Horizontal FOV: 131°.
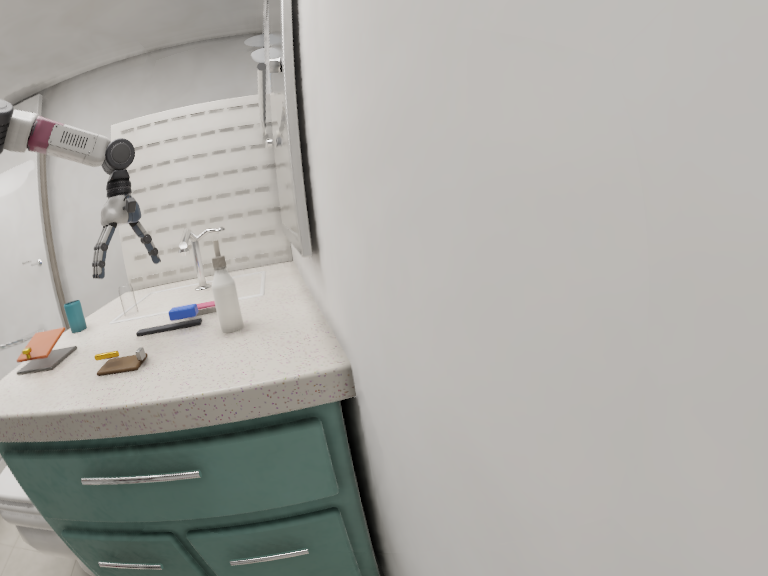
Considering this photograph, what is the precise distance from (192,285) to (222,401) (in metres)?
0.986

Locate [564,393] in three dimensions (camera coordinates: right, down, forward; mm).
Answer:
(60, 35, 97)

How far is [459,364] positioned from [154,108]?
2.747 m

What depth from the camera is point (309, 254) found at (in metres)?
0.598

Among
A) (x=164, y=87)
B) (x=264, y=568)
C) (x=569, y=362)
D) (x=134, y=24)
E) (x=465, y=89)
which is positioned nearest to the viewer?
(x=569, y=362)

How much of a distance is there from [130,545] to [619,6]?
94.7 centimetres

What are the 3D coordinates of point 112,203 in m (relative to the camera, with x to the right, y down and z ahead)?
(-0.553, -0.172, 0.516)

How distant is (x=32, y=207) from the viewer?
1.488 metres

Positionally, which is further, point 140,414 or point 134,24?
point 134,24

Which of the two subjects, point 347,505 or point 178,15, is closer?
point 347,505

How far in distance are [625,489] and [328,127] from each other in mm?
411

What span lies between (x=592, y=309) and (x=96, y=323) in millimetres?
1235

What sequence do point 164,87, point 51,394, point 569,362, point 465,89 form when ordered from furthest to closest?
point 164,87 → point 51,394 → point 465,89 → point 569,362

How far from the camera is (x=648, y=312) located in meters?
0.065

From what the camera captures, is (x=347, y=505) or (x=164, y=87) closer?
(x=347, y=505)

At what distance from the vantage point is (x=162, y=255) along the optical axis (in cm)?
131.1

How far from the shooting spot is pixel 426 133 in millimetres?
155

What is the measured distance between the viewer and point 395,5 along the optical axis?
0.489 ft

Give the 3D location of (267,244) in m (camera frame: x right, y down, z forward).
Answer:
(-0.533, -0.199, 1.472)

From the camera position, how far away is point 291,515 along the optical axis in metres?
0.555

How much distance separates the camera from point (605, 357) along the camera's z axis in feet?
0.262

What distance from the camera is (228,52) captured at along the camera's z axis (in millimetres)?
1907

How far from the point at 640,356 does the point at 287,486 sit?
60.7 centimetres
